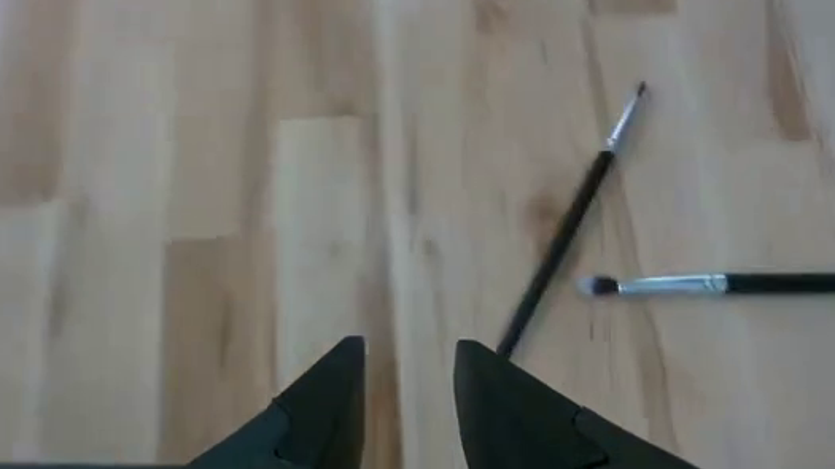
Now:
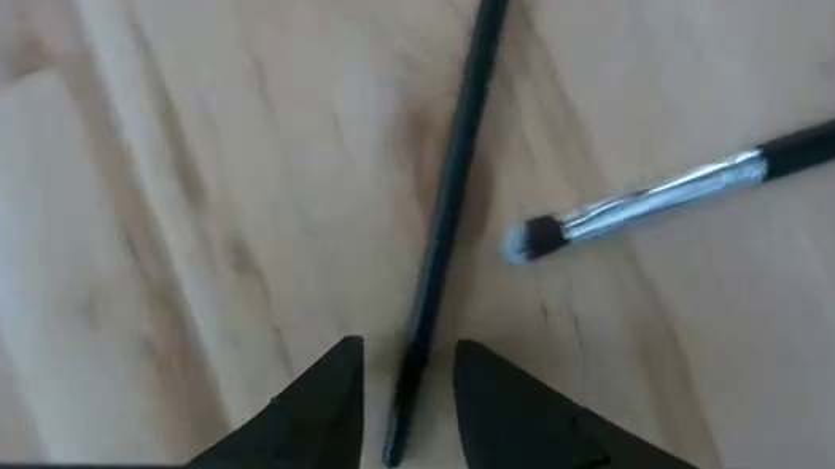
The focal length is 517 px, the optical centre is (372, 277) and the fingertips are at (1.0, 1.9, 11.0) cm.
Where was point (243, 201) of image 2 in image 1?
[439, 219]
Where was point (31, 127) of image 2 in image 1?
[333, 143]
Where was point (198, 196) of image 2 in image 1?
[416, 210]
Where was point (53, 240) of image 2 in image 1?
[325, 207]
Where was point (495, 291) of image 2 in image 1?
[566, 312]
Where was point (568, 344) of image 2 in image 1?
[601, 358]
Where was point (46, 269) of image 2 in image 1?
[316, 220]
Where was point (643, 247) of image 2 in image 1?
[655, 310]
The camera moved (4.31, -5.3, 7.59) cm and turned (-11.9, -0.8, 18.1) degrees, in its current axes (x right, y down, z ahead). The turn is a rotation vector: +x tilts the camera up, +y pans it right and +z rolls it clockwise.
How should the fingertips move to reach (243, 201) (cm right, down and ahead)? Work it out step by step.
Same point in image 1: (439, 219)
Lens distortion: small
With the camera's turn undone = (439, 219) rotated by (11.9, 0.8, -18.1) degrees = (410, 87)
Disparity in x = 410 − 243 = 167 px
Pixels from centre = 410 − 372 = 38 px
Depth = (focal length × move right − pixels from centre × move ahead) / disparity = (517 × 4.31 − 38 × 7.59) / 167 = (2228.27 − 288.42) / 167 = 1939.85 / 167 = 11.6 cm
Right of the camera = (x − centre x) × depth / focal length = (243 − 372) × 11.6 / 517 = -2.9 cm
Down from the camera = (y − centre y) × depth / focal length = (201 − 277) × 11.6 / 517 = -1.7 cm
Offset = (right, down, depth) − fingertips = (-2.9, -1.7, 11.6) − (1.0, 1.9, 11.0) = (-3.9, -3.6, 0.6) cm
Between the fingers? no
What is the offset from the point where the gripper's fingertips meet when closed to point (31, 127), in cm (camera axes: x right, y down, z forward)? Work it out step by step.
Same point in image 1: (333, 143)
Lens distortion: small
With the camera's turn undone = (333, 143) rotated by (11.9, 0.8, -18.1) degrees = (277, 42)
Disparity in x = 277 − 31 = 246 px
Pixels from centre = 277 − 372 = -95 px
Depth = (focal length × move right − pixels from centre × move ahead) / disparity = (517 × 4.31 − (-95) × 7.59) / 246 = (2228.27 − (-721.05)) / 246 = 2949.32 / 246 = 12.0 cm
Right of the camera = (x − centre x) × depth / focal length = (31 − 372) × 12.0 / 517 = -7.9 cm
Down from the camera = (y − centre y) × depth / focal length = (127 − 277) × 12.0 / 517 = -3.5 cm
Offset = (right, down, depth) − fingertips = (-7.9, -3.5, 12.0) − (1.0, 1.9, 11.0) = (-8.9, -5.4, 1.0) cm
Between the fingers? no
